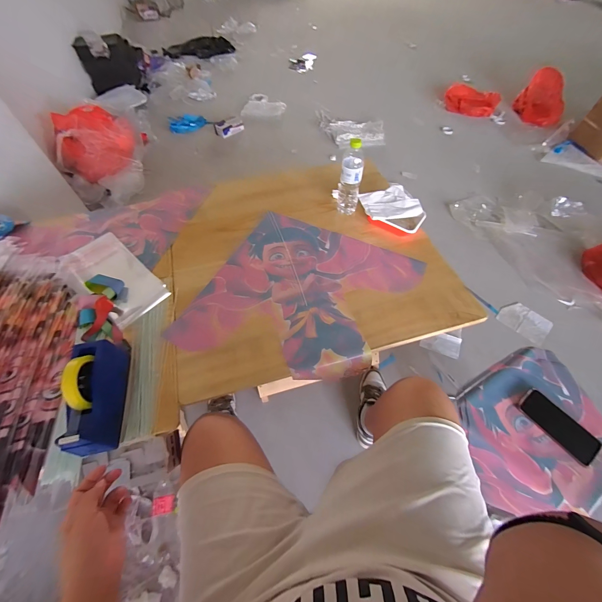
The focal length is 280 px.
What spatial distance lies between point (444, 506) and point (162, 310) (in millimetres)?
710

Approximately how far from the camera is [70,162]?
1.59 m

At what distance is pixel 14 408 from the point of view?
570mm

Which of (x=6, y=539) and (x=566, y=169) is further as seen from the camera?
(x=566, y=169)

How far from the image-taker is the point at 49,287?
728 millimetres

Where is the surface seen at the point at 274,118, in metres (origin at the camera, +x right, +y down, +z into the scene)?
(-0.214, -1.458, 2.244)

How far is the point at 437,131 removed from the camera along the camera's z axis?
2.00m

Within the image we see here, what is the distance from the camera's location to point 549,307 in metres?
1.27

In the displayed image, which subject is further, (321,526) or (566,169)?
(566,169)

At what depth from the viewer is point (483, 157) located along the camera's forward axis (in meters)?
1.78

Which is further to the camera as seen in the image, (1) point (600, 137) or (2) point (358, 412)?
(1) point (600, 137)

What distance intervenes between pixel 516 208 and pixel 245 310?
1.68 metres

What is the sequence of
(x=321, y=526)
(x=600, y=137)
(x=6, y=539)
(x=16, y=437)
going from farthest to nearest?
(x=600, y=137), (x=6, y=539), (x=16, y=437), (x=321, y=526)

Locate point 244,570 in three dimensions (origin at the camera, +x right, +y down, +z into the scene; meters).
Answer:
(-0.079, 0.379, 0.396)

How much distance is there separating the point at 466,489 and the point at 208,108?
111.26 inches

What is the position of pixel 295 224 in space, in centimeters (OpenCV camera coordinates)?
(-1.8, -24.8, 90.9)

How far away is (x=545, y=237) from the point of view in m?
1.43

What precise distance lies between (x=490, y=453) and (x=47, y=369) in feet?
3.34

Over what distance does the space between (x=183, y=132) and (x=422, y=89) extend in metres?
1.92

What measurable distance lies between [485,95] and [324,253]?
227.4 centimetres

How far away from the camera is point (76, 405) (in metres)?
0.51

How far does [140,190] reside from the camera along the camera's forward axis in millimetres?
1834

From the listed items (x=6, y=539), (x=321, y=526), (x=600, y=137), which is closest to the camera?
(x=321, y=526)
